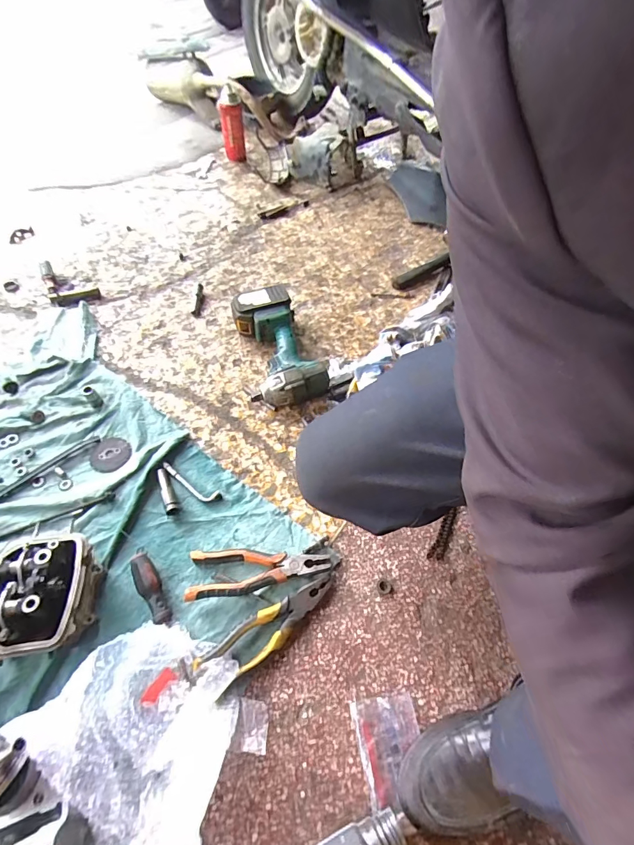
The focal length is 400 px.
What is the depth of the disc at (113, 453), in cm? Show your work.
Edges: (89, 455), (131, 455)
Actual size parallel to the image plane ≈ 7.0 cm
Size in the image = 131 − 89 = 42 px
Distance from the camera = focal length × actual size ÷ size in the image = 400 × 7.0 ÷ 42 = 66.7 cm
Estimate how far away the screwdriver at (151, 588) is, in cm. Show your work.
Edges: (137, 552), (162, 624)
Actual size parallel to the image plane ≈ 10.3 cm
Size in the image = √((162 − 137)² + (624 − 552)²) = 76 px
Distance from the camera = focal length × actual size ÷ size in the image = 400 × 10.3 ÷ 76 = 54.2 cm
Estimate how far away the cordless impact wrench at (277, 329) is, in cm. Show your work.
Edges: (269, 286), (294, 405)
Actual size parallel to the image plane ≈ 23.0 cm
Size in the image = √((294 − 269)² + (405 − 286)²) = 122 px
Distance from the camera = focal length × actual size ÷ size in the image = 400 × 23.0 ÷ 122 = 75.4 cm
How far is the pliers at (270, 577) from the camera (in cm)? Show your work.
Edges: (190, 586), (330, 570)
Actual size parallel to the image plane ≈ 19.4 cm
Size in the image = √((330 − 190)² + (586 − 570)²) = 141 px
Distance from the camera = focal length × actual size ÷ size in the image = 400 × 19.4 ÷ 141 = 55.0 cm
